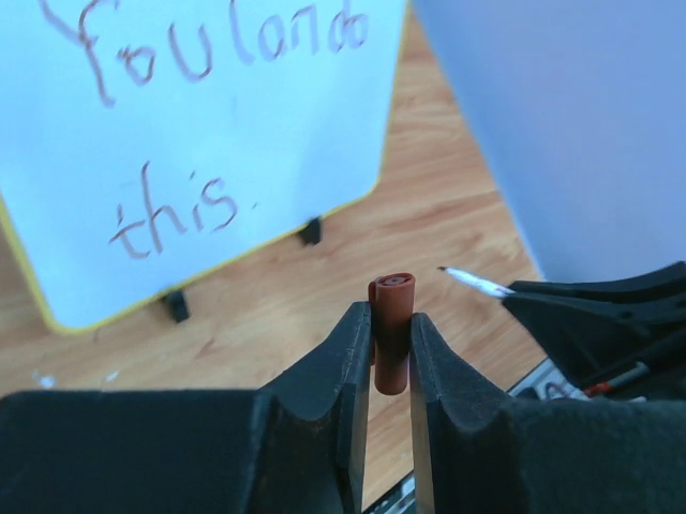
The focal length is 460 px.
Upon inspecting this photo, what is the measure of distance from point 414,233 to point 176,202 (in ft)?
1.046

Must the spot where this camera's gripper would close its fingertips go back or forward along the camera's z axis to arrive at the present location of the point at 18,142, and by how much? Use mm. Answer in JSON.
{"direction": "forward", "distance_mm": 115}

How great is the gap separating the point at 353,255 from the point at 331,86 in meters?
0.195

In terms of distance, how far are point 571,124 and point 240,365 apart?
1.909 feet

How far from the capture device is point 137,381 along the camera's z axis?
385mm

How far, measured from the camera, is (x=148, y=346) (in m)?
0.398

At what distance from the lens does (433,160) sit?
65.8 centimetres

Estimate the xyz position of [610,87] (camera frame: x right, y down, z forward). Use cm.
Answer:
(37.5, -23.9, 61.2)

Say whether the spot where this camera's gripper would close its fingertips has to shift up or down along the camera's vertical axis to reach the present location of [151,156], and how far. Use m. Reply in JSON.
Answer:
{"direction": "up", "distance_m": 0.086}

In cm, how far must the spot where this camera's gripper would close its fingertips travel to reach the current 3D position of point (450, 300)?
45.6

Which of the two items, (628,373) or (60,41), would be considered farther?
(628,373)

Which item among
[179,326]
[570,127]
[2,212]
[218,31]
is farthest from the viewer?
[570,127]

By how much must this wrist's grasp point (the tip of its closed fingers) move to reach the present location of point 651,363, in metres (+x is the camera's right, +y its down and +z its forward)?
(0.178, 0.047, 0.122)

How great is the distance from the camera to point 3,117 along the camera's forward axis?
0.253 metres

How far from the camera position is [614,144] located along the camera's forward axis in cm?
62.6

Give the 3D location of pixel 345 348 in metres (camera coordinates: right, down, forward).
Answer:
(0.001, 0.021, 0.105)

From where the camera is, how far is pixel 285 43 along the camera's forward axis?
35.0cm

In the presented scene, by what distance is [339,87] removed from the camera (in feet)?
1.354

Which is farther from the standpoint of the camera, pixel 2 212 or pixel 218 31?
pixel 218 31

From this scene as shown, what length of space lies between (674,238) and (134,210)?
25.90 inches

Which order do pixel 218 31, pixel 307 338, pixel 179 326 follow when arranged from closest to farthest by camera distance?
1. pixel 218 31
2. pixel 179 326
3. pixel 307 338

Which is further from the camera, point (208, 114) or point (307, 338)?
point (307, 338)

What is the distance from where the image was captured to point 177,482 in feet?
0.104

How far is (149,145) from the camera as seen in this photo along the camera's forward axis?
12.46 inches

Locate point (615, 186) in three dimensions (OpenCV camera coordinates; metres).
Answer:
(0.401, -0.104, 0.639)

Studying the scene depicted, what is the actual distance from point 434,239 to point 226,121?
0.339m

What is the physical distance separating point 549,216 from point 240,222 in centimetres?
53.8
